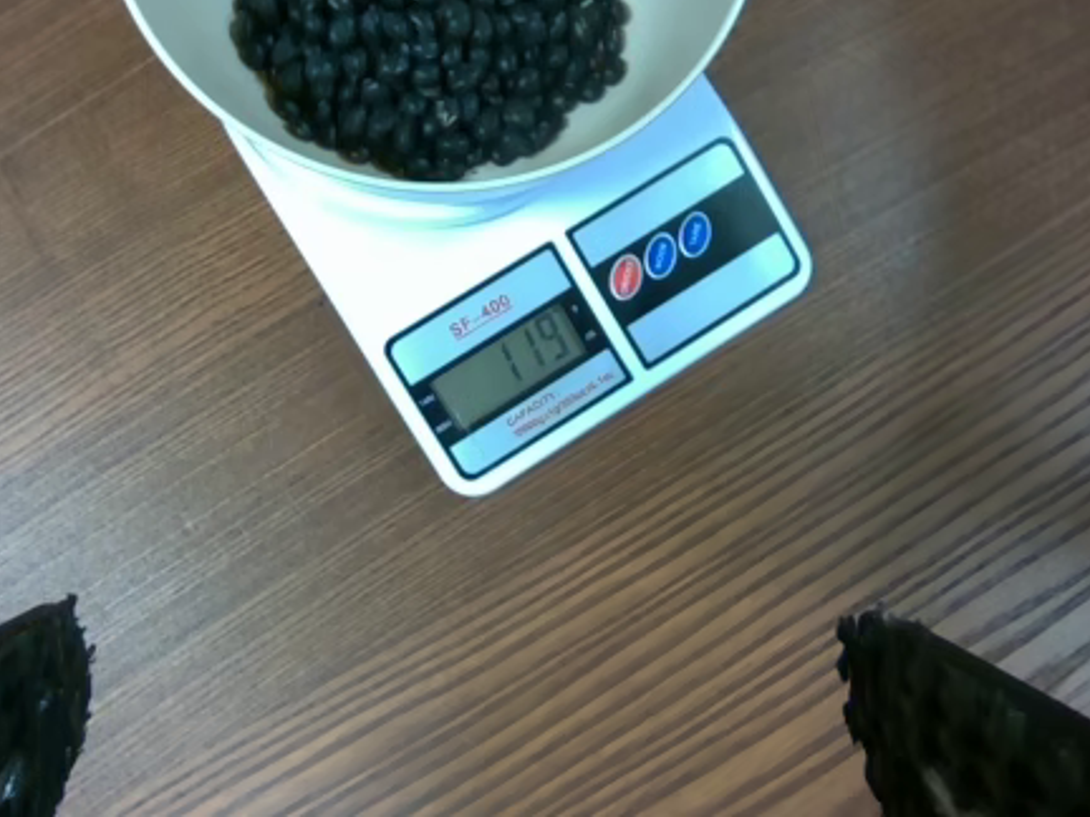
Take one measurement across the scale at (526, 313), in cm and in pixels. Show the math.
Physical size ≈ 15.0 cm
Opposite edges: (347, 324), (717, 97)
Size in the image = √((717 − 347)² + (324 − 97)²) = 434 px
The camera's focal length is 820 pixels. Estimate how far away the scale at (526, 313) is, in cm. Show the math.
Distance = focal length × physical size / size in the image = 820 × 15.0 / 434 = 28.3 cm
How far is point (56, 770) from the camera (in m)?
0.090
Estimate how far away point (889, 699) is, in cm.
9.3
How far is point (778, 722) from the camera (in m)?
0.294
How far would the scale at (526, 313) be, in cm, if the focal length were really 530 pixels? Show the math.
Distance = focal length × physical size / size in the image = 530 × 15.0 / 434 = 18.3 cm
